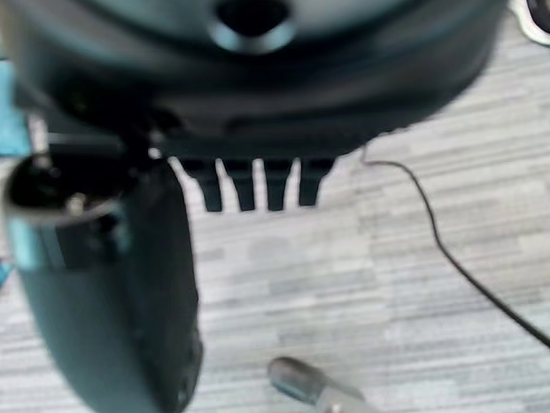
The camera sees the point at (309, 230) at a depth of 64.6 centimeters.
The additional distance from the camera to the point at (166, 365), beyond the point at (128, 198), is 2.2 centimeters.
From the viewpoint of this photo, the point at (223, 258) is 66.8 centimeters away.
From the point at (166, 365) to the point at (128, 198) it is 5.9 centimeters.
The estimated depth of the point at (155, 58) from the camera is 4.4 centimeters.
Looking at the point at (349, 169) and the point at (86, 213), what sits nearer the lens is the point at (86, 213).
